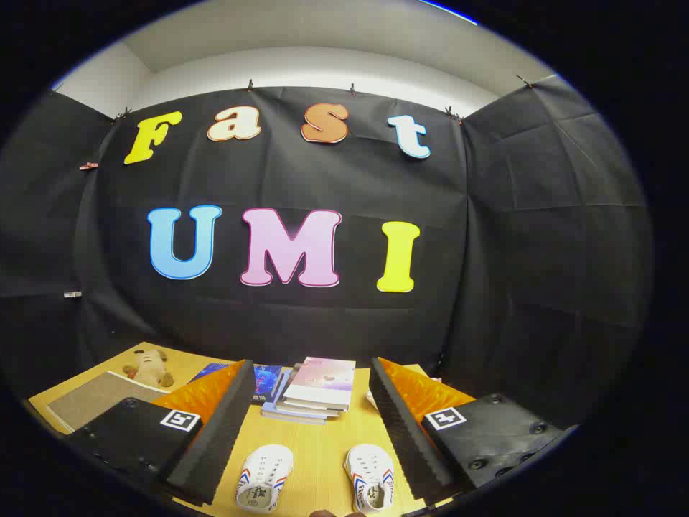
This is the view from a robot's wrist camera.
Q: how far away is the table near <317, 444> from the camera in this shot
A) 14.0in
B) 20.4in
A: A) 14.0in
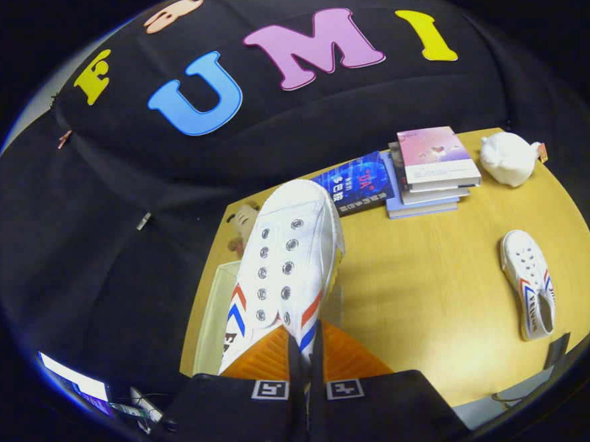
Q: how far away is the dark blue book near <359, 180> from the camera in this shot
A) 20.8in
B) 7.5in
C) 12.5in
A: A) 20.8in
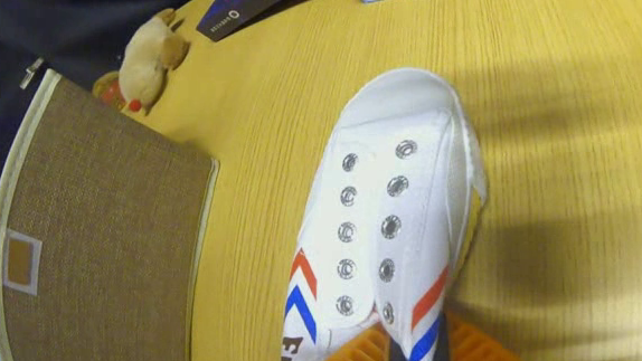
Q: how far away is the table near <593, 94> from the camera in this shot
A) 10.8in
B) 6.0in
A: B) 6.0in
